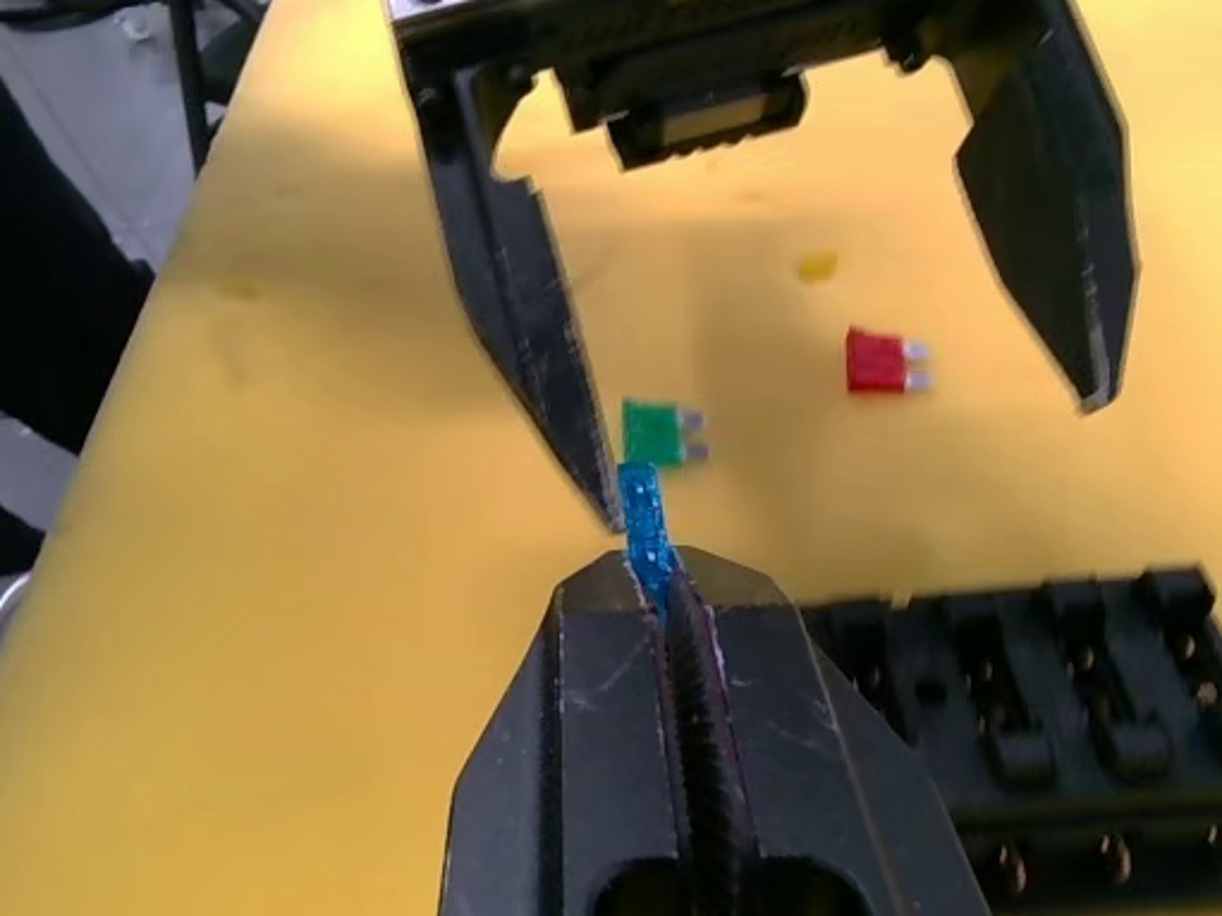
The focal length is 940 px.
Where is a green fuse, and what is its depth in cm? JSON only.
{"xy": [654, 434], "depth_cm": 21.5}
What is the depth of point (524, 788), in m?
0.07
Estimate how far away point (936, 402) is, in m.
0.22
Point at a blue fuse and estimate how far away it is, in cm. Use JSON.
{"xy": [644, 534], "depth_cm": 10.0}
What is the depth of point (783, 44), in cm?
16.1
